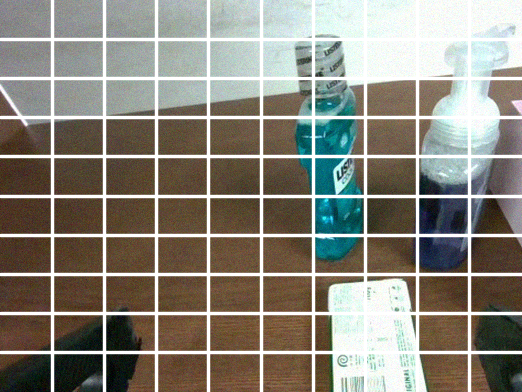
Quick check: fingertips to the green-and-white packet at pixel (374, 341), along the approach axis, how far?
9.6 cm
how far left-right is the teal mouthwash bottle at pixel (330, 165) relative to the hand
1.4 cm right
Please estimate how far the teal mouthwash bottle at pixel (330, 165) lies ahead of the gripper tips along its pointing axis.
16.7 cm
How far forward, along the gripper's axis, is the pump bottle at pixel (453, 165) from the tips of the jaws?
14.7 cm
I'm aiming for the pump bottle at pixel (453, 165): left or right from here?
right
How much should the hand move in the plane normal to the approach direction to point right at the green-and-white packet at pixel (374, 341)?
4.2 cm right and 11.3 cm down
